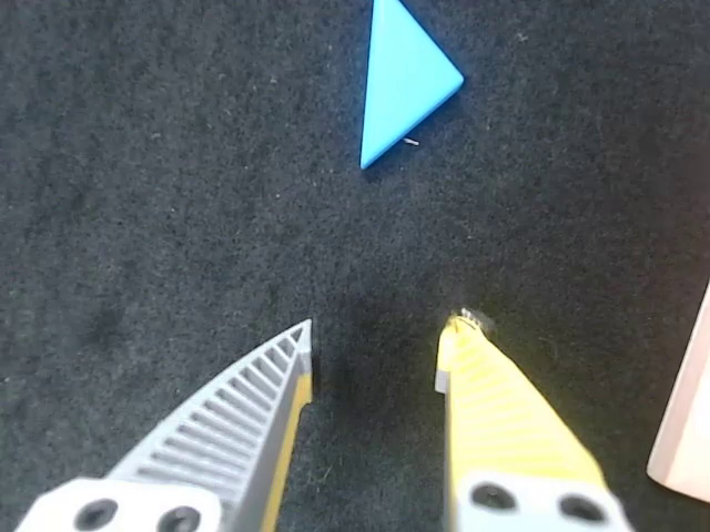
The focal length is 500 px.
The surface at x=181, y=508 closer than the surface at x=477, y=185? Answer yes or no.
Yes.

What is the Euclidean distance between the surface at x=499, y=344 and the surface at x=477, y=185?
About 4.4 cm.

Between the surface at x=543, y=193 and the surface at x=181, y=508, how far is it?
About 11.6 cm.

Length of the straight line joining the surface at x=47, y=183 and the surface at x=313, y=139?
About 7.6 cm.

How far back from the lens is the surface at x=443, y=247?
About 14.0 cm.

